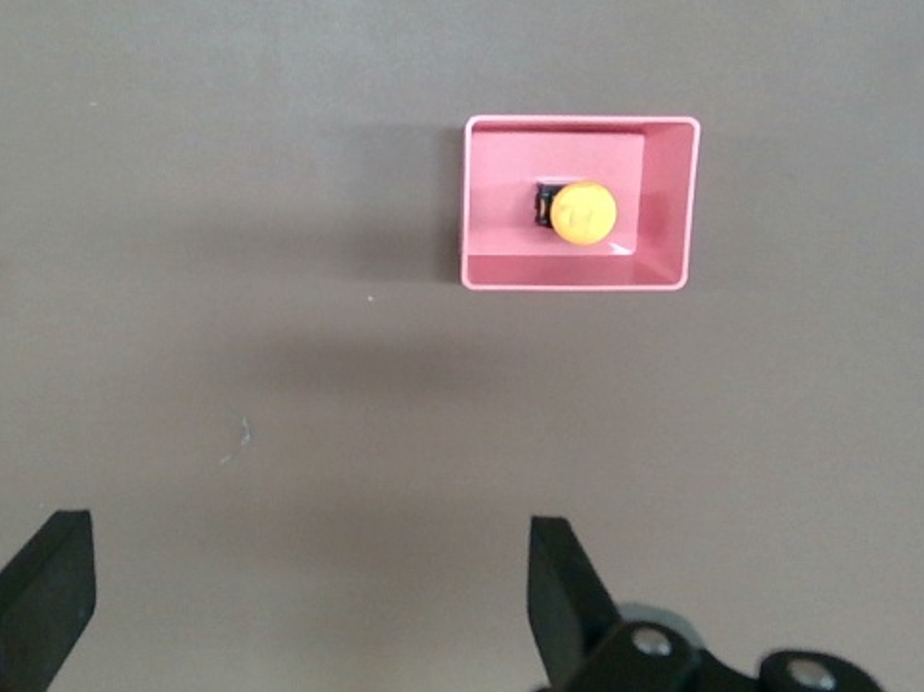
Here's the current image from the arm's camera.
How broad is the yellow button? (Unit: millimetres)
40
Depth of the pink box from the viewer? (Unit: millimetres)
525
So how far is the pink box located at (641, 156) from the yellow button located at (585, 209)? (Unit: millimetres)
107
